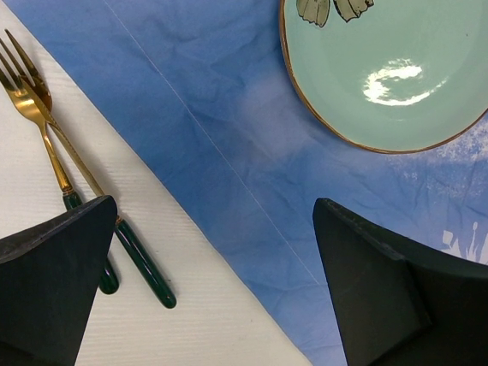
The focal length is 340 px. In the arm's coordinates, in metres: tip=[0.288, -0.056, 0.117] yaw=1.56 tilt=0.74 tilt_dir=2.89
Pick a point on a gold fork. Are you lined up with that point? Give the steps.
Gold fork: at (27, 103)
Going straight down, the gripper lands at: (191, 166)
Error right in the image ≈ -0.107 m
Error up in the image ≈ 0.046 m
Image right, in the arm's axes = (cos(yaw), sin(yaw)) = (cos(1.56), sin(1.56)) = (0.011, 1.000)
Image up, in the arm's axes = (-sin(yaw), cos(yaw)) = (-1.000, 0.011)
Move = error right · image right + error up · image up = -0.107 · (0.011, 1.000) + 0.046 · (-1.000, 0.011) = (-0.047, -0.106) m
Target = tip + move = (0.288, -0.056) + (-0.047, -0.106) = (0.241, -0.162) m
Distance to move = √((-0.047)² + (-0.106)²) = 0.116 m
Lined up (within 0.02 m)? 0.116 ≥ 0.02, so no
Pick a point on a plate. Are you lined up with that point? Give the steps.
Plate: at (393, 40)
Going straight down, the gripper lands at: (191, 166)
Error right in the image ≈ 0.152 m
Error up in the image ≈ 0.093 m
Image right, in the arm's axes = (cos(yaw), sin(yaw)) = (cos(1.56), sin(1.56)) = (0.011, 1.000)
Image up, in the arm's axes = (-sin(yaw), cos(yaw)) = (-1.000, 0.011)
Move = error right · image right + error up · image up = 0.152 · (0.011, 1.000) + 0.093 · (-1.000, 0.011) = (-0.091, 0.153) m
Target = tip + move = (0.288, -0.056) + (-0.091, 0.153) = (0.197, 0.097) m
Distance to move = √((-0.091)² + 0.153²) = 0.178 m
Lined up (within 0.02 m)? 0.178 ≥ 0.02, so no
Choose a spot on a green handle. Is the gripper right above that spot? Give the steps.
Green handle: at (109, 284)
Going straight down, the gripper lands at: (191, 166)
Error right in the image ≈ -0.063 m
Error up in the image ≈ -0.087 m
Image right, in the arm's axes = (cos(yaw), sin(yaw)) = (cos(1.56), sin(1.56)) = (0.011, 1.000)
Image up, in the arm's axes = (-sin(yaw), cos(yaw)) = (-1.000, 0.011)
Move = error right · image right + error up · image up = -0.063 · (0.011, 1.000) + (-0.087) · (-1.000, 0.011) = (0.086, -0.064) m
Target = tip + move = (0.288, -0.056) + (0.086, -0.064) = (0.374, -0.120) m
Distance to move = √(0.086² + (-0.064)²) = 0.107 m
Lined up (within 0.02 m)? 0.107 ≥ 0.02, so no
